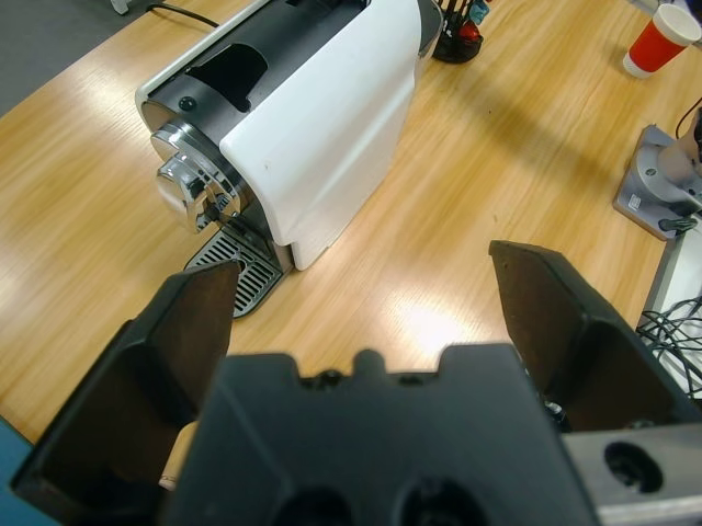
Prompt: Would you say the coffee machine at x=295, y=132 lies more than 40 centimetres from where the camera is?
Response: nope

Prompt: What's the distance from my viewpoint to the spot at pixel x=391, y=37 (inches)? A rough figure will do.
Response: ~9 inches

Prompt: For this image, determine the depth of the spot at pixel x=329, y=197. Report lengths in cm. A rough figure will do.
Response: ~28 centimetres

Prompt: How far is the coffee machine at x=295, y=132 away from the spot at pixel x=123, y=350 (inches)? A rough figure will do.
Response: ~6 inches

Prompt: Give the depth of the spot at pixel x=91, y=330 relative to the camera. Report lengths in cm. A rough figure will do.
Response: ~33 centimetres

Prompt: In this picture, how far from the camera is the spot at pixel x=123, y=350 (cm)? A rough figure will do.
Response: ~7 centimetres

